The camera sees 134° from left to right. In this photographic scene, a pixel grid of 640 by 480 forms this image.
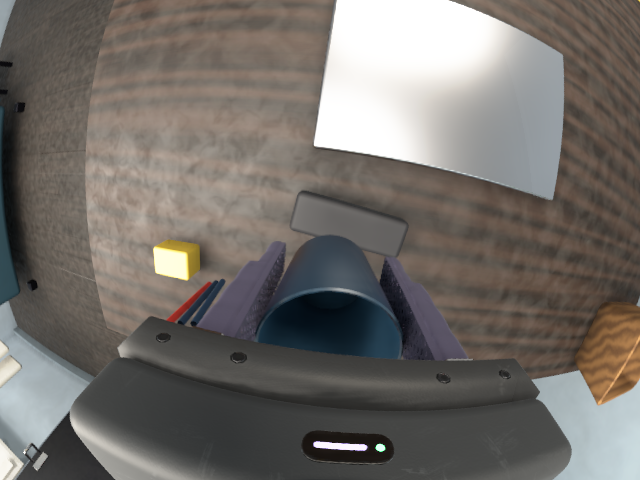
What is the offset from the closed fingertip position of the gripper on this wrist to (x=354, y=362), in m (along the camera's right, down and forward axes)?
(-0.001, 0.016, -0.135)

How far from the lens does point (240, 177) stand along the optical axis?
40.7 cm

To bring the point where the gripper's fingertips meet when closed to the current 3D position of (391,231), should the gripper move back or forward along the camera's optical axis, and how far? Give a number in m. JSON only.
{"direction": "forward", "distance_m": 0.177}

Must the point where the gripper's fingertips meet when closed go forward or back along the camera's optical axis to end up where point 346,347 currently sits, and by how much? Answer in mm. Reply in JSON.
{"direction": "back", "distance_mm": 29}

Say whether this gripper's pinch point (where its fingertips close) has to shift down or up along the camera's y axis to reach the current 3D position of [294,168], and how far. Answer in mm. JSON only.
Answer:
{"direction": "up", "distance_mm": 126}

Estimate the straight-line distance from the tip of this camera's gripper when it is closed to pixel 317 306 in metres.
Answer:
0.05

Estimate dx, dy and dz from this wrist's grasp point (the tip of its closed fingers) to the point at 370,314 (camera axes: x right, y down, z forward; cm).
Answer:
(2.6, 3.5, -1.9)

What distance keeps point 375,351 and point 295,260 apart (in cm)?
7.8

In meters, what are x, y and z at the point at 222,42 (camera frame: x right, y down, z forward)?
(-0.158, -0.320, 0.342)

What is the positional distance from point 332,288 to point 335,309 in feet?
0.38

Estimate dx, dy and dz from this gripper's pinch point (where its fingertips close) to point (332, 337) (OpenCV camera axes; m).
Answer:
(-0.001, 0.054, -0.015)

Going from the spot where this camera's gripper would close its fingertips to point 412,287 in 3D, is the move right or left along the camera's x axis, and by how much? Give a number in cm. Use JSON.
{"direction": "right", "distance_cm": 4.3}

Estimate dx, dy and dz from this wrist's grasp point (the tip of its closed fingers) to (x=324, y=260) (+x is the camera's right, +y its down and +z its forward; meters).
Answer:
(-0.008, -0.007, -0.053)

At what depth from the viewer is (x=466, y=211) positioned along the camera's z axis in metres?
0.40

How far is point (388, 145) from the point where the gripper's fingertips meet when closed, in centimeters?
23.3

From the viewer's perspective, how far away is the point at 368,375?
67mm

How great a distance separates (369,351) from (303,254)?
7.7 cm

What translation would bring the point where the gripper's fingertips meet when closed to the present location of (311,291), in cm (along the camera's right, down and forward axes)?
(-1.4, 0.4, -9.0)

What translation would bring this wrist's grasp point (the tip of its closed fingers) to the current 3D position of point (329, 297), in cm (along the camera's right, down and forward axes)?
(-0.3, 3.0, 1.8)

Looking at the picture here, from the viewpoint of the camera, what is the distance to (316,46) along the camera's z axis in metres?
0.34
